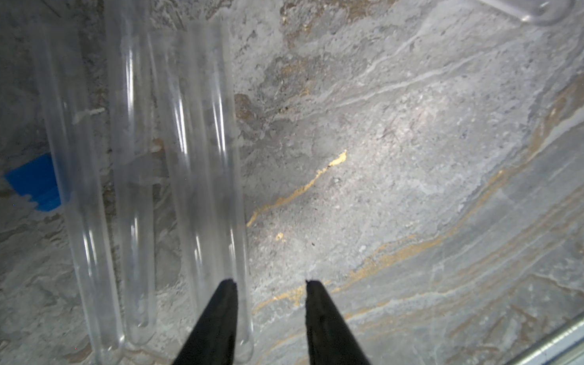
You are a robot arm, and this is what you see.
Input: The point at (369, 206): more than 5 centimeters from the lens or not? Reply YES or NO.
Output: YES
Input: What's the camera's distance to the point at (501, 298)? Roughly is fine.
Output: 16 centimeters
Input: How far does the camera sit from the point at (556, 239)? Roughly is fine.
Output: 15 centimeters
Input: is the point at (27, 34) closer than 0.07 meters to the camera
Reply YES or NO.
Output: NO
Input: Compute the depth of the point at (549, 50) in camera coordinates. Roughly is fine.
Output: 11 centimeters
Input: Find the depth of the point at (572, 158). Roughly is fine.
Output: 13 centimeters
